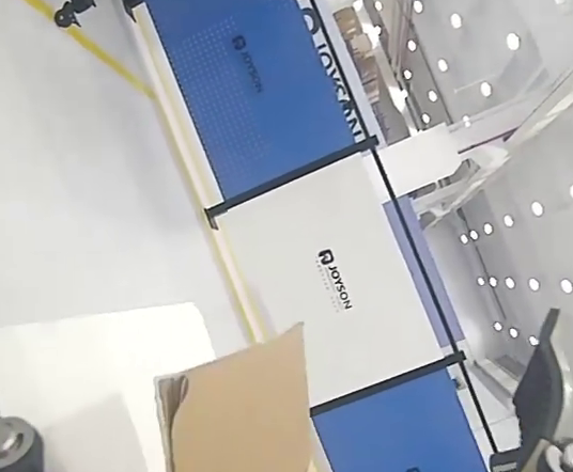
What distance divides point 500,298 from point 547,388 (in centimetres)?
784.3

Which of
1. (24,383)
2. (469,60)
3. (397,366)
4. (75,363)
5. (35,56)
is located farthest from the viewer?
(469,60)

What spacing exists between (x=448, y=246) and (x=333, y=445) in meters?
4.697

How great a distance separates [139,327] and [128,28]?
10.514 ft

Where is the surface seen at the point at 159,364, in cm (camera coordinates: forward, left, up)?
(58.3, 14.7, -14.9)

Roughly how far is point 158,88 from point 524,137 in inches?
174.43

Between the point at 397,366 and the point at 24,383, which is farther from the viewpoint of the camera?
the point at 397,366

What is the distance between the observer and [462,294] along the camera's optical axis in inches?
282.80

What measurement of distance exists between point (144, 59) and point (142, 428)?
10.682 feet

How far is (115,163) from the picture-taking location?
2.315m

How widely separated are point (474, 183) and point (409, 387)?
4.415m

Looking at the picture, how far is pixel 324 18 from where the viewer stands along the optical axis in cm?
336.9

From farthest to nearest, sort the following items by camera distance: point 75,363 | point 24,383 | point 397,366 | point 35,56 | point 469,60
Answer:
point 469,60 > point 397,366 > point 35,56 > point 75,363 > point 24,383

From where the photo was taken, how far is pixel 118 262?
76.37 inches

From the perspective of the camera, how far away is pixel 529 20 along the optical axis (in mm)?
5480

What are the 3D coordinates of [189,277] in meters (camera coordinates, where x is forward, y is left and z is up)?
(2.620, 0.492, -0.211)

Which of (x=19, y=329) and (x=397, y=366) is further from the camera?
(x=397, y=366)

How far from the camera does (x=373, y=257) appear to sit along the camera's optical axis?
3.092m

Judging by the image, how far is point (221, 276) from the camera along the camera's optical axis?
315.9 cm

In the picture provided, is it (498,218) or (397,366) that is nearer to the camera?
(397,366)

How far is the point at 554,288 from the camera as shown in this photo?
7.113 m

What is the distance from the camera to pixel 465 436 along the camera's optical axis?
296.3 cm

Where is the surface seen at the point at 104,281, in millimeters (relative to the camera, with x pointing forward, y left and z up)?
(1791, 635, -159)
